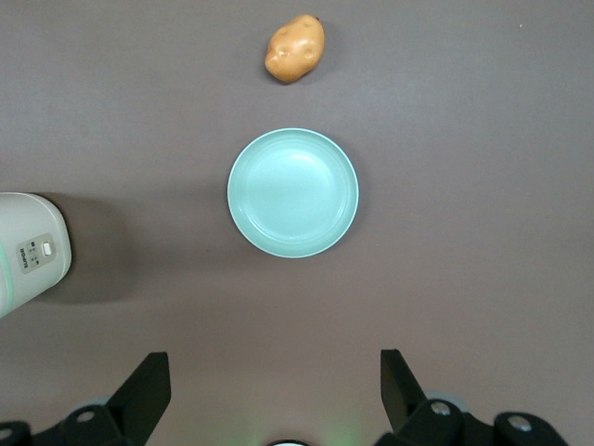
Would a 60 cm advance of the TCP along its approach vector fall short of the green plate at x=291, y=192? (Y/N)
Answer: N
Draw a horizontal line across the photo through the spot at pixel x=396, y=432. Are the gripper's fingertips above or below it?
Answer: above
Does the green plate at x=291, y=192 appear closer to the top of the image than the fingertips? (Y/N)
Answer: Y
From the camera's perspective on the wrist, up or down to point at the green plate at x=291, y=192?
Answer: up
